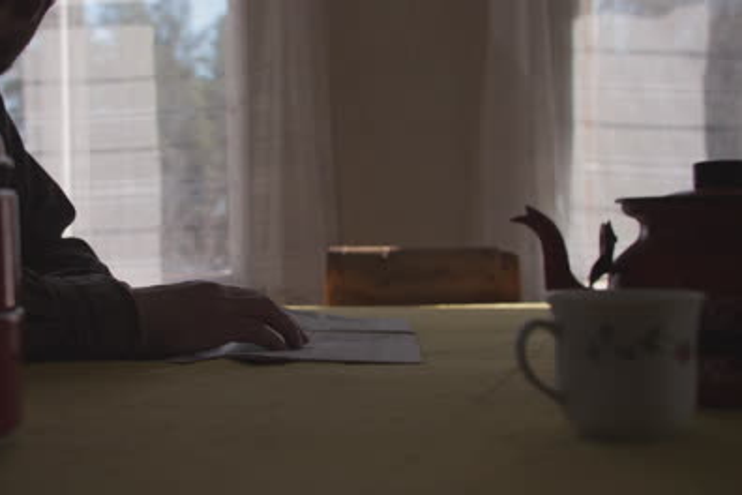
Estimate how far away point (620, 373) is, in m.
0.447
